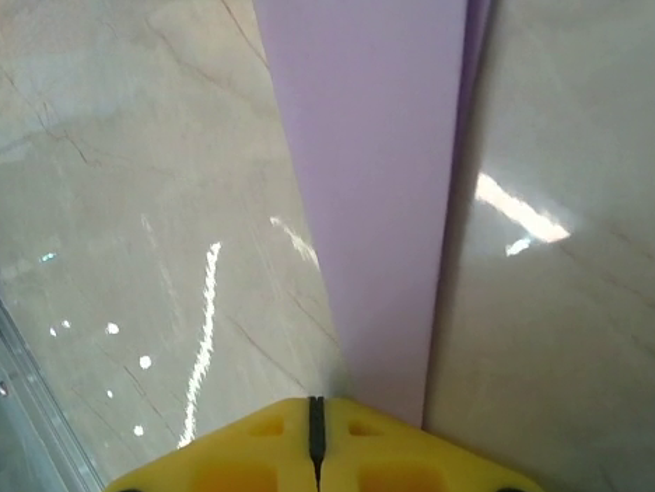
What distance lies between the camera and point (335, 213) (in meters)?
0.08

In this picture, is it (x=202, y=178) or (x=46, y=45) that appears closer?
(x=202, y=178)

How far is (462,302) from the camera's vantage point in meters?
0.07

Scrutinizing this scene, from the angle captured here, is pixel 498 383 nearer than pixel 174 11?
Yes

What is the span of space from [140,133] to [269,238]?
0.04 metres

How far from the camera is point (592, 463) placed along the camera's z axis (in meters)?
0.06

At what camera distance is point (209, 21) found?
8.7 cm

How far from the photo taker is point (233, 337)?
0.11m

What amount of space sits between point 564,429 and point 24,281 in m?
0.23

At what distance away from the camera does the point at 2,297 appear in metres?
0.28

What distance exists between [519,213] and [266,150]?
0.04 metres

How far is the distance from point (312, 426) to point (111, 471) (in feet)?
0.58

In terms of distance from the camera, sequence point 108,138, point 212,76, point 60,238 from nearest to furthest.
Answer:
point 212,76 < point 108,138 < point 60,238

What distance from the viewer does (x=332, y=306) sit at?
86 millimetres

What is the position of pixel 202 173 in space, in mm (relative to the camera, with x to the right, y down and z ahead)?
(-24, -14, 103)

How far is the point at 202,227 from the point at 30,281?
15.5 centimetres

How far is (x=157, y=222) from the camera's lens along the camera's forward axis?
123 millimetres

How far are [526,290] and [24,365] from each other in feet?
1.00

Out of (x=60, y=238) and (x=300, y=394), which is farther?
(x=60, y=238)

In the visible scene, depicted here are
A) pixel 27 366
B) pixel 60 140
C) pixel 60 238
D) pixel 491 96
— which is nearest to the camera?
pixel 491 96

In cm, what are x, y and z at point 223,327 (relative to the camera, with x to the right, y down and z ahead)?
(-2.2, 1.7, 11.6)

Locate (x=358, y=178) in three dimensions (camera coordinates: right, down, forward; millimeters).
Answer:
(4, -9, 73)

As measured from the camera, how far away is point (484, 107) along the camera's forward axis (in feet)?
0.19
